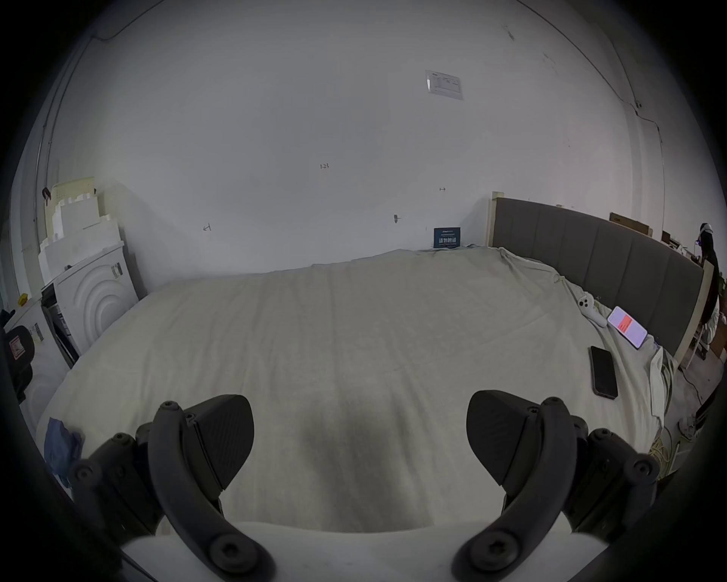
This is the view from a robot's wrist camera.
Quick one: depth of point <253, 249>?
From where the picture was taken, point <253, 249> is about 0.97 metres away.
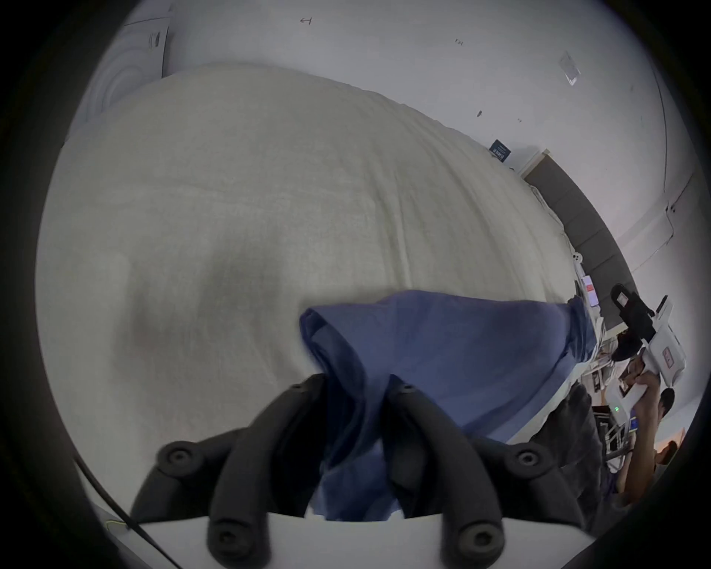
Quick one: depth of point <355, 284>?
From where the picture was taken, point <355, 284> is about 0.14 metres away.
